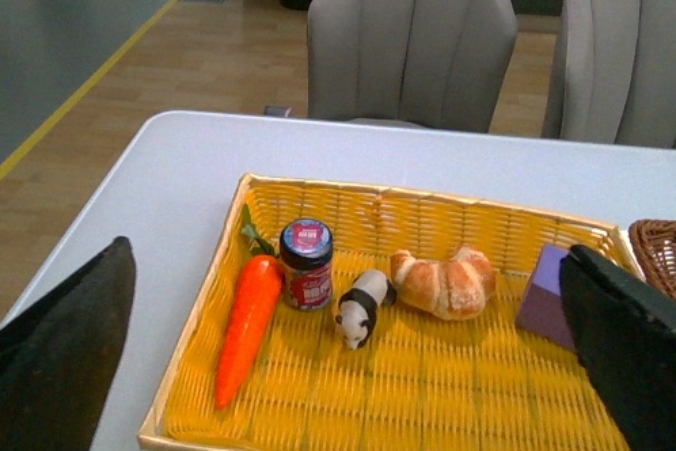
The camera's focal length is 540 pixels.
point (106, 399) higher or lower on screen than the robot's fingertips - Lower
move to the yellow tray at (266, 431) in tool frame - Left by 1.1 inches, down by 12.6 inches and forward by 6.6 inches
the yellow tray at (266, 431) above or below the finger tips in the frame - Below
